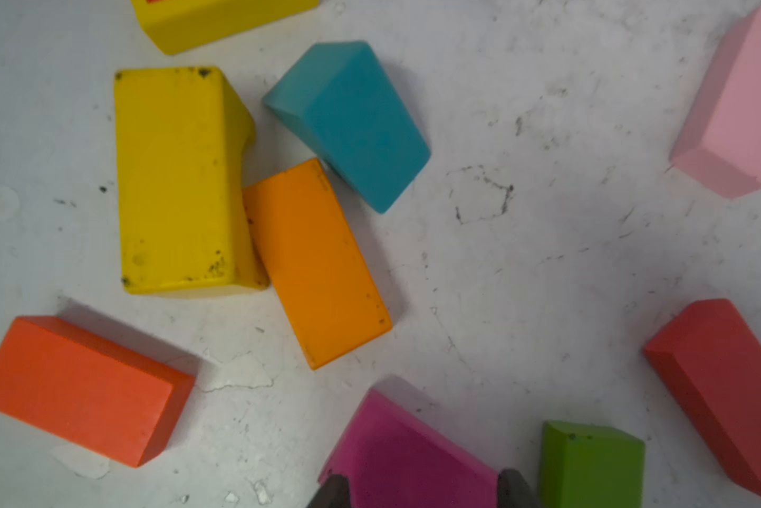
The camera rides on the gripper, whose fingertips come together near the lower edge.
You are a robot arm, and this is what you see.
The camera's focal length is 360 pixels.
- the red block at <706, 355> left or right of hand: Right
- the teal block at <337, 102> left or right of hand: Left
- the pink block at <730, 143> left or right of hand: Right
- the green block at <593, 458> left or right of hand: Right
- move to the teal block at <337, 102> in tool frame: 0.9 inches left; 3.4 inches up; 2.2 inches forward
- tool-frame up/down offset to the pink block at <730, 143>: 2.9 inches up
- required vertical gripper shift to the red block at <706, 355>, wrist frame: 0.5 inches up
